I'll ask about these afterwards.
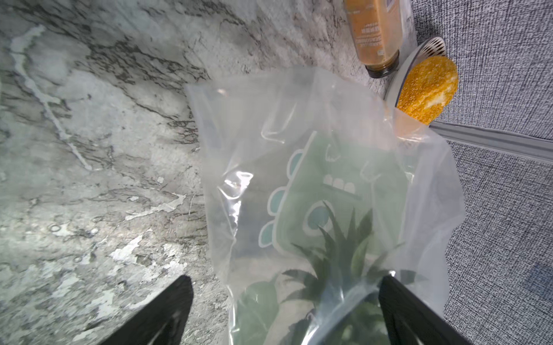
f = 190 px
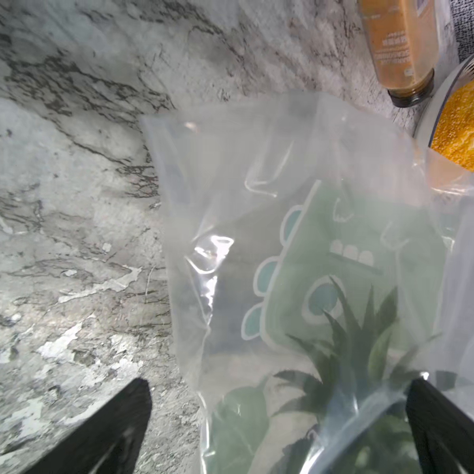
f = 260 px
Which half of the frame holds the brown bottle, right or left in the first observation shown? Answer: right
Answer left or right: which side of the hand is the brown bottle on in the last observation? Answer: right
